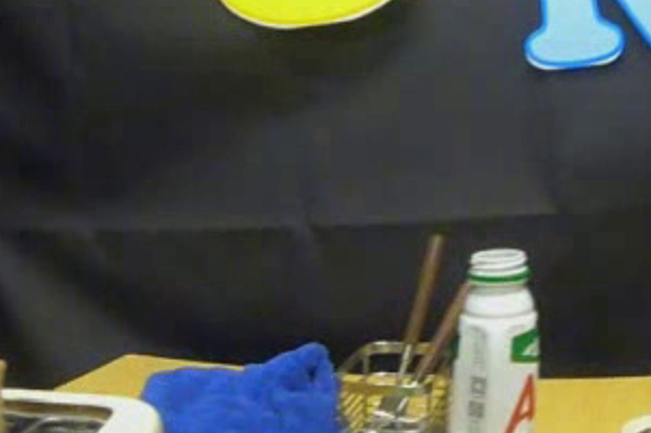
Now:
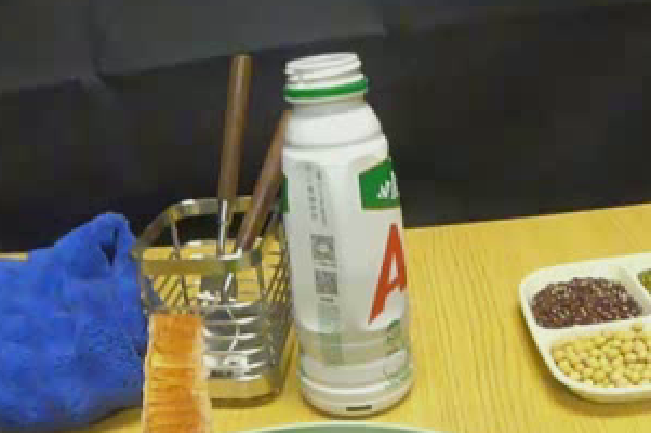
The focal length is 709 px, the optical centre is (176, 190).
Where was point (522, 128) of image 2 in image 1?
out of view
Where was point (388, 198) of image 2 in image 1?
[531, 355]
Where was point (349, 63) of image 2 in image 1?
[518, 258]
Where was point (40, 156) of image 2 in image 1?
[248, 283]
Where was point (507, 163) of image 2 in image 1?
[641, 325]
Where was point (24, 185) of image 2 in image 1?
[230, 305]
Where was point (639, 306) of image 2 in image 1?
out of view
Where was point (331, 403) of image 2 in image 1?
out of view
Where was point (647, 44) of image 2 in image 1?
out of view
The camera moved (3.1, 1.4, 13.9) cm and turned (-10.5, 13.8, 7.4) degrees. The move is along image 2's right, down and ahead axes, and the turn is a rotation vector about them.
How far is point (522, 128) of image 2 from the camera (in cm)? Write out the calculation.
In image 1: out of view, so can't triangulate
Depth by eye ≈ 65.9 cm
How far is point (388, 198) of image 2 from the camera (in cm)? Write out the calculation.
In image 1: (531, 355)
Lens distortion: too large to triangulate
Depth by eye ≈ 33.4 cm
